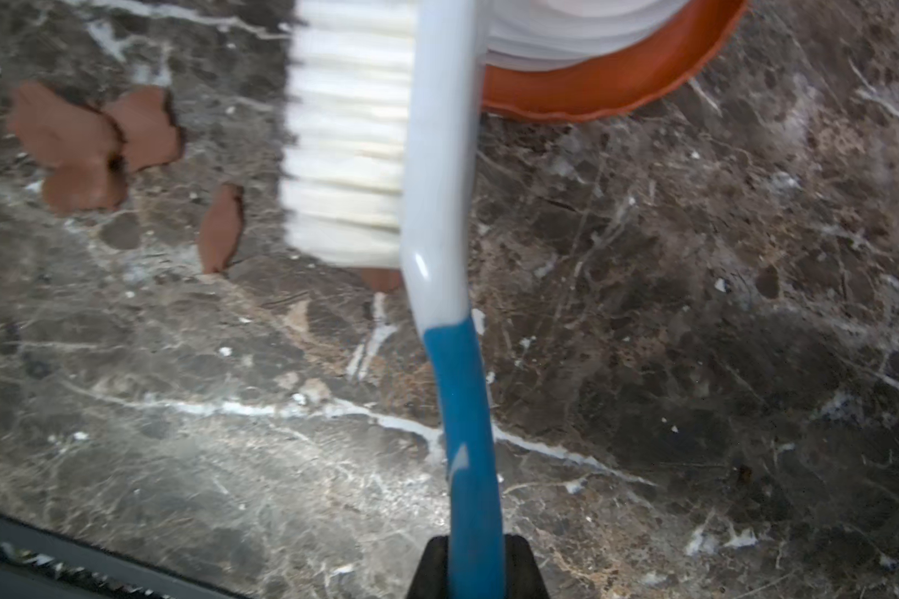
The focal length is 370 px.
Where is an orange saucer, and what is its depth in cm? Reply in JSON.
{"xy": [606, 91], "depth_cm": 18.7}
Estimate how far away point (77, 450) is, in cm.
16.6
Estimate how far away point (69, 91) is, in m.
0.164
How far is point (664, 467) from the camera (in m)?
0.201
